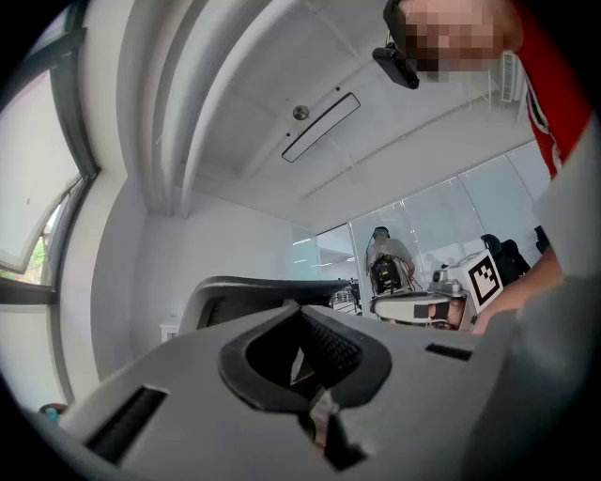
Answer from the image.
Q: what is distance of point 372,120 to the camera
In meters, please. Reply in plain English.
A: The z-distance from the camera to point 372,120 is 2.01m.
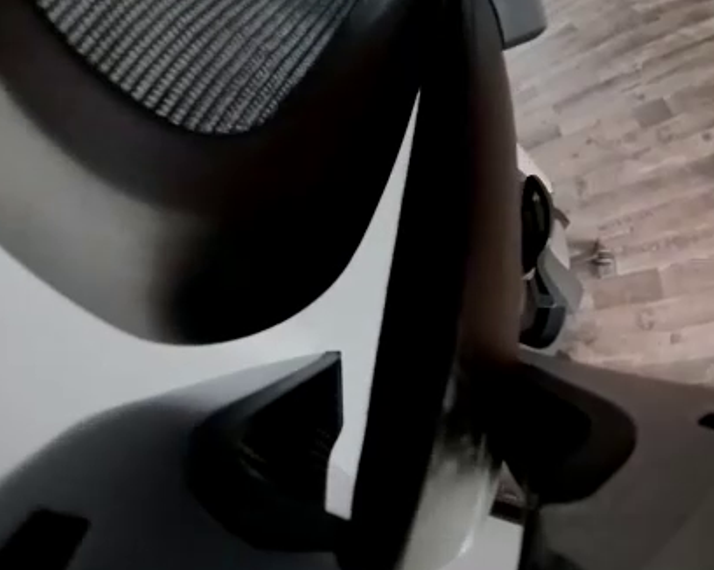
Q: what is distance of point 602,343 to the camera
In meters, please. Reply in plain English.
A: The z-distance from the camera to point 602,343 is 0.66m.
